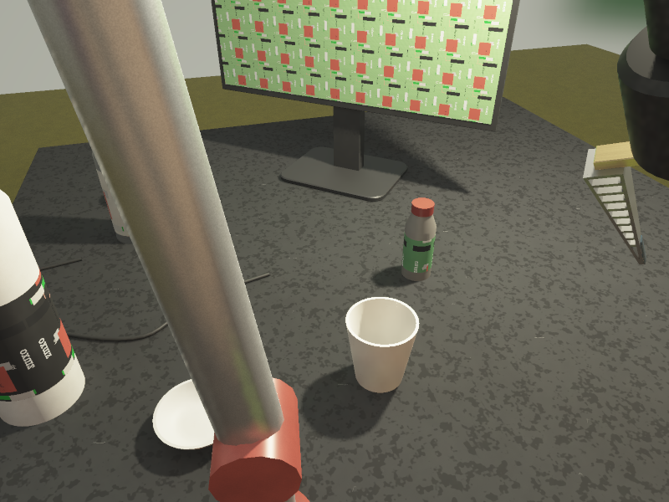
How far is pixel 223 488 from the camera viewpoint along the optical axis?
1.041ft

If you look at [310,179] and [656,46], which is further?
[310,179]

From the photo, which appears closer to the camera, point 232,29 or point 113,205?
point 113,205

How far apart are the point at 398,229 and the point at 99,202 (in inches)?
21.47

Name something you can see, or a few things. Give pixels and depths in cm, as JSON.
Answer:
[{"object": "monitor", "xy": [368, 71], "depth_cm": 87.7}, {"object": "cup", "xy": [380, 330], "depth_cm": 58.5}, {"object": "bottle", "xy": [419, 240], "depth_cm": 68.7}]

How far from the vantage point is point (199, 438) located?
51.0cm

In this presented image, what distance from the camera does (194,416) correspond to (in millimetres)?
533

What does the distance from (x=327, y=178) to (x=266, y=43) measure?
0.272 m

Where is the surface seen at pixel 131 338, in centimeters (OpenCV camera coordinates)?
(-25.2, 10.9, 62.8)

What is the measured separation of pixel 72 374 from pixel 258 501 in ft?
1.044

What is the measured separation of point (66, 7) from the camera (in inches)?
6.61

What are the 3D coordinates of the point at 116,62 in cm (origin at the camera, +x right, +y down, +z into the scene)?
(-7.7, -6.7, 18.0)

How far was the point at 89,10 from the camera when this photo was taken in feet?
0.554

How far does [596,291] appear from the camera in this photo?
705 mm

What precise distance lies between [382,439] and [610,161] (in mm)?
357

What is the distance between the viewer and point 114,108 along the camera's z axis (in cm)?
18.8

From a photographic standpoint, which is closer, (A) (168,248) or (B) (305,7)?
(A) (168,248)

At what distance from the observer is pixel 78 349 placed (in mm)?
620
